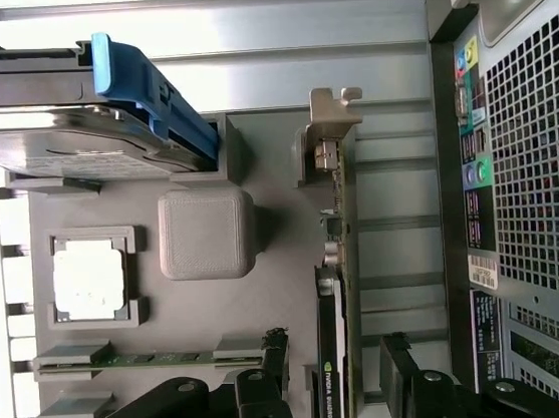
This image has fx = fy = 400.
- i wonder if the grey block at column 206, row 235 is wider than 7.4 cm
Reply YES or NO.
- NO
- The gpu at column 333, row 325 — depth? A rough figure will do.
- 19 cm
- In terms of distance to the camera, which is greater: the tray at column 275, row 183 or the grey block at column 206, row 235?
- the tray
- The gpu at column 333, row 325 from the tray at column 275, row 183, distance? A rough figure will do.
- 11 cm
